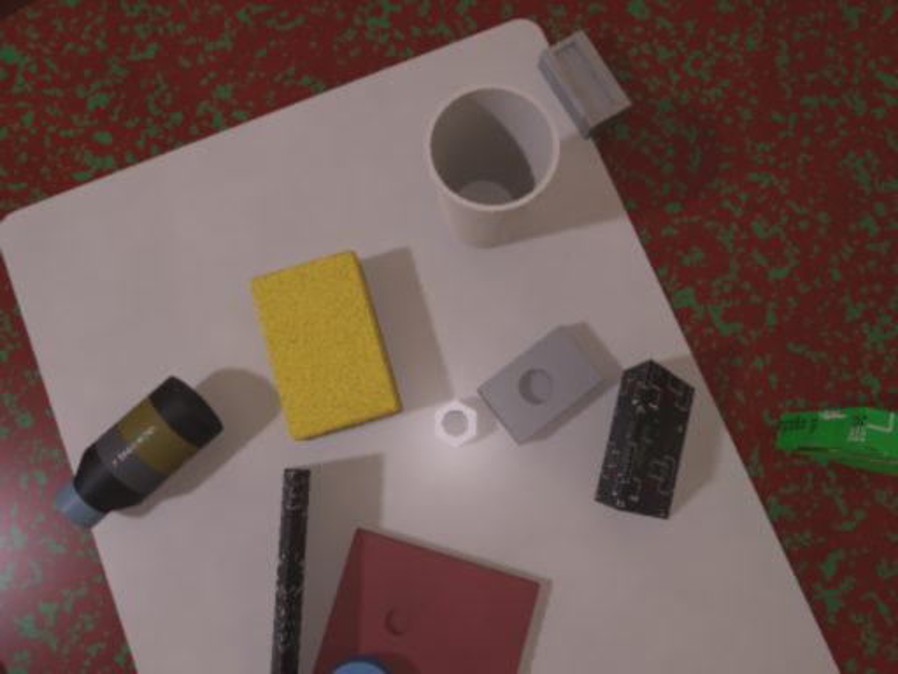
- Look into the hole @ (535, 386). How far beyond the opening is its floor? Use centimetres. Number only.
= 0.8
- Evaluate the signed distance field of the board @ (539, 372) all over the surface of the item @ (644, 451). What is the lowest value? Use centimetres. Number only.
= 1.3
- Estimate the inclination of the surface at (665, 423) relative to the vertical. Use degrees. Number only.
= 36
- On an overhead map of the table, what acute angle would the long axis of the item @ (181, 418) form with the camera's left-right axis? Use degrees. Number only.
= 42
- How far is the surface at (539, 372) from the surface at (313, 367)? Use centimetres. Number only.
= 14.1
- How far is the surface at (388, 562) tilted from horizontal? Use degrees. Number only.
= 0
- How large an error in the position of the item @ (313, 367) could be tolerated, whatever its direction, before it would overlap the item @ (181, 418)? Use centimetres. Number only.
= 4.2
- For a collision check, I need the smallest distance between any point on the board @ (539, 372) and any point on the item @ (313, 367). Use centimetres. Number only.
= 4.9
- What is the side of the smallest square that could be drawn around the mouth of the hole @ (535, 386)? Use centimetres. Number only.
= 2.2
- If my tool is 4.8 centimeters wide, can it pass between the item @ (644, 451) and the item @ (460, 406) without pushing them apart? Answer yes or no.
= Yes
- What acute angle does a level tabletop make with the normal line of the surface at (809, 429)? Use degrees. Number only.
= 0
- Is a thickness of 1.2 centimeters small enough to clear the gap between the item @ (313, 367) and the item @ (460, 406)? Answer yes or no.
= Yes
